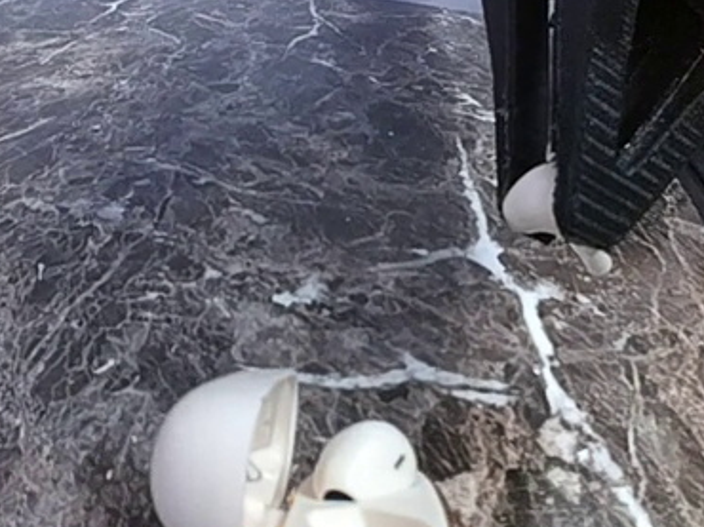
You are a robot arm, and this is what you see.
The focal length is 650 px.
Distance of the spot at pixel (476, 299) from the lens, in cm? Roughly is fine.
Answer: It's 20 cm away.
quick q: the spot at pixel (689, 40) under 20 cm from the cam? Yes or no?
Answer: yes
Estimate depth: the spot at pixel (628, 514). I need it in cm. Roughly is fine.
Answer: It's about 14 cm away.
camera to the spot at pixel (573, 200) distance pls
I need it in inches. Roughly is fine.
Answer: The spot at pixel (573, 200) sits about 5 in away.
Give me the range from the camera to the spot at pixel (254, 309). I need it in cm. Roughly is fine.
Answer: Approximately 19 cm.
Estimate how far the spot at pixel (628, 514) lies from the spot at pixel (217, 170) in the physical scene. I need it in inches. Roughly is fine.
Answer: Best guess: 8 in.
